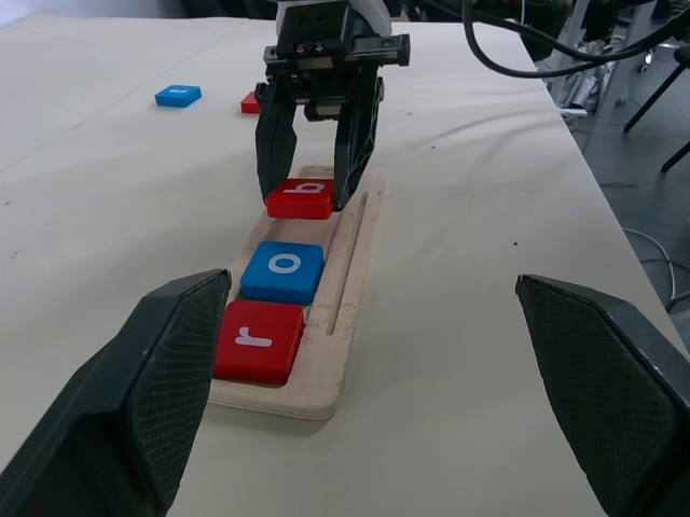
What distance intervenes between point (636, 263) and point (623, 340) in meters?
0.167

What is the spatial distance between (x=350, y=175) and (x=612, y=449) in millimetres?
160

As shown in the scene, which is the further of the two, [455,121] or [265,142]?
[455,121]

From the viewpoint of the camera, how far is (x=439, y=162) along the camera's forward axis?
0.284m

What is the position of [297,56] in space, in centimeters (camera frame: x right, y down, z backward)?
(-2.4, -10.2, -21.1)

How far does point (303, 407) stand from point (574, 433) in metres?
0.081

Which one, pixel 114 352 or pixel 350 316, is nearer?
pixel 114 352

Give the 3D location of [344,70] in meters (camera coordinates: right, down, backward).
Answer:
(-0.001, -0.096, -0.214)

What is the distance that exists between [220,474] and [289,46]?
190mm

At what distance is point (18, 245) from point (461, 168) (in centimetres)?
26.1

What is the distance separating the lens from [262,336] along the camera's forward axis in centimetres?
15.1

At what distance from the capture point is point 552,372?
3.47 inches

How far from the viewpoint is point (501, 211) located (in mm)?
239

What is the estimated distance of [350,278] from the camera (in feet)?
0.599

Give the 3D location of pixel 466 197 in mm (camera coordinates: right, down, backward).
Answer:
(71, -37, -250)

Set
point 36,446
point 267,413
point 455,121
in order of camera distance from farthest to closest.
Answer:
point 455,121
point 267,413
point 36,446

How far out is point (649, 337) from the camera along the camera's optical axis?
0.219ft

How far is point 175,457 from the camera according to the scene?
7.1cm

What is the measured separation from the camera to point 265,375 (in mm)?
141

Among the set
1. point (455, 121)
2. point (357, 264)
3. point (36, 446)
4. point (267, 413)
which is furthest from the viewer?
point (455, 121)

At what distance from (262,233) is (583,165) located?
0.217 meters

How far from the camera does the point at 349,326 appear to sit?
0.528 ft

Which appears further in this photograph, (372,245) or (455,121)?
(455,121)
